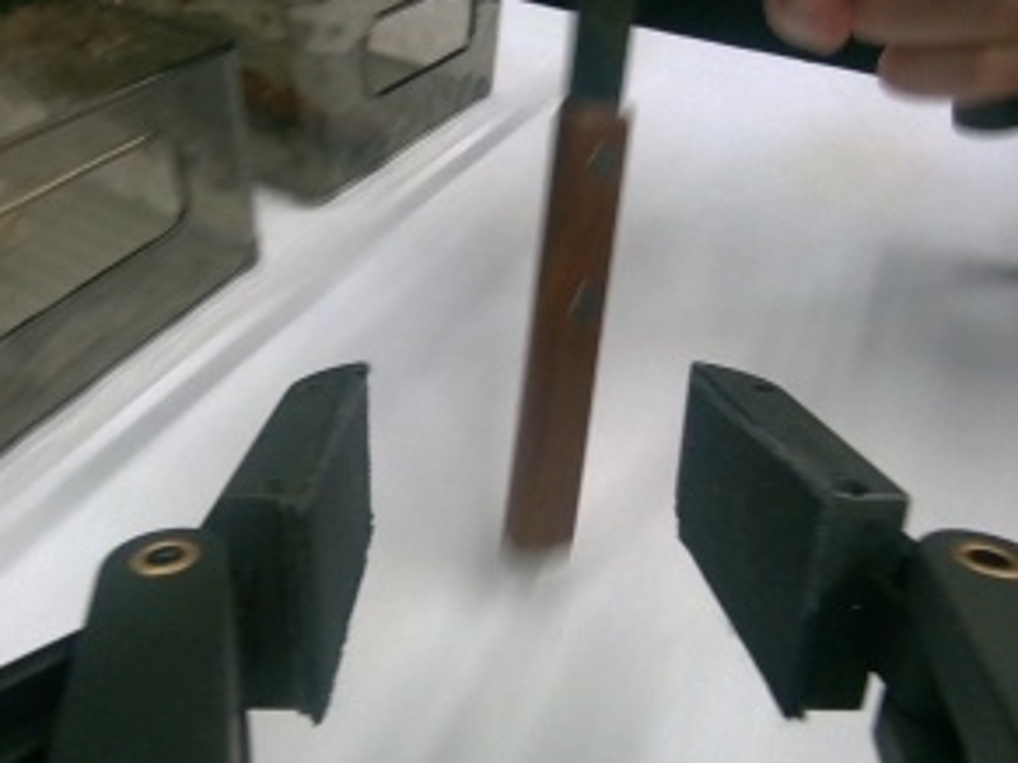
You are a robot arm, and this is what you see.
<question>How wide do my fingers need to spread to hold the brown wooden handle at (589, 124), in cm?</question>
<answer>around 1.3 centimeters</answer>
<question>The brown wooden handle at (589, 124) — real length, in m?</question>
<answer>around 0.094 meters</answer>
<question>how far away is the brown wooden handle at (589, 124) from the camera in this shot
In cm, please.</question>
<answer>around 13.7 centimeters</answer>
